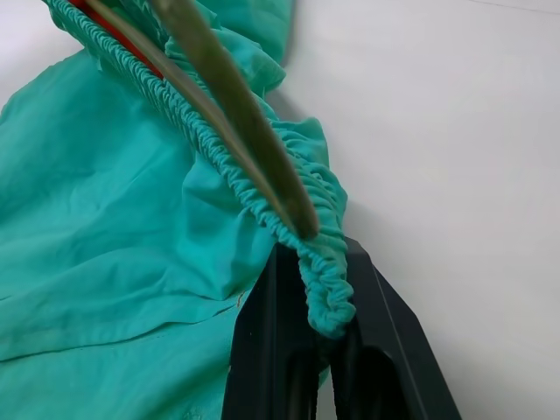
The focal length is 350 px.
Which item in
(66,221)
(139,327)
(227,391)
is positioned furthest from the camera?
(66,221)

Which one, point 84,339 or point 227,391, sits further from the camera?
point 84,339

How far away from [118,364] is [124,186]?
7.5cm

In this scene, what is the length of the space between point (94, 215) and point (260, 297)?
4.72 inches

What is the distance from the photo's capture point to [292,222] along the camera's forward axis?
0.219 ft

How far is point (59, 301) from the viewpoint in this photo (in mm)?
135

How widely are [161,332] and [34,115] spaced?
0.151 metres

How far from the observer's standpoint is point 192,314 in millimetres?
113

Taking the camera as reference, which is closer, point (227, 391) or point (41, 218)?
point (227, 391)

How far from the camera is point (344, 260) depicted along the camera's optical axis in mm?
67

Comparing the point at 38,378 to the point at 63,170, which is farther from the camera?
the point at 63,170

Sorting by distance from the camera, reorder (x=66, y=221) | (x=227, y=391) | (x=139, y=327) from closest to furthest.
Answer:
(x=227, y=391) → (x=139, y=327) → (x=66, y=221)

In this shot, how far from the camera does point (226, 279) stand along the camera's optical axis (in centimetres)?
10.6

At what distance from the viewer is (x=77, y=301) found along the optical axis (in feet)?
0.434

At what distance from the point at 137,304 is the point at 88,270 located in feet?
0.095

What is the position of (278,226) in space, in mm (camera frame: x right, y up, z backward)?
(1, -3, -70)

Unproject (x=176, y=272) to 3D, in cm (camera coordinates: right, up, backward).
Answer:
(-3.5, -2.2, -12.2)

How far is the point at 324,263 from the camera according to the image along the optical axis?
0.064m

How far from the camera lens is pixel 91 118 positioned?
179mm

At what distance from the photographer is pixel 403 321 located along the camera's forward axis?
61 millimetres

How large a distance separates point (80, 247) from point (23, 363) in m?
0.048

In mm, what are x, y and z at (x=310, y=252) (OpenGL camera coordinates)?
(7, -8, -65)

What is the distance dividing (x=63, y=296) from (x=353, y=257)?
0.122 meters
